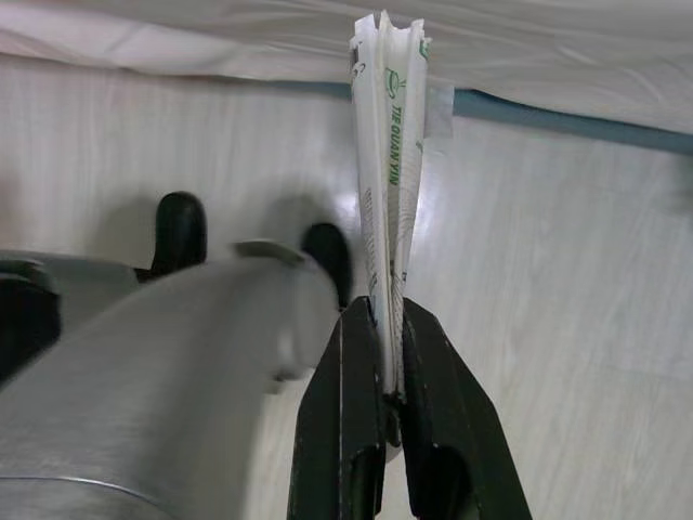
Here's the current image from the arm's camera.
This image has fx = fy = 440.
How far is the pale wood floor seen at <563, 249> to the folded white paper packet seen at <389, 142> (inches)?
24.4
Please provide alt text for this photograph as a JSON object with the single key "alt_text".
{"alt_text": "A black gripper holds a white packet with green lettering above a pale floor, with a person in grey clothing and dark footwear on the left."}
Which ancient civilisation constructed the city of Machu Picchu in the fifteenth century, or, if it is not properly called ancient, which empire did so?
Machu Picchu was constructed by the Inca Empire.
Which one's further back, the folded white paper packet seen at <389, 142> or the spot at pixel <146, 104>?
spot at pixel <146, 104>
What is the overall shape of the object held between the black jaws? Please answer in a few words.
Long, narrow and folded lengthwise
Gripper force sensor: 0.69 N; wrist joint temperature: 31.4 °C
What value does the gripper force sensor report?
The gripper force sensor reports 0.69 N.
How far back from the lens is the pale wood floor seen at <563, 249> (inches)?
25.2
Give me the range from the camera to the spot at pixel <476, 218>. Report lengths in inches.
24.8
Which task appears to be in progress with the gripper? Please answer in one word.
Grasping
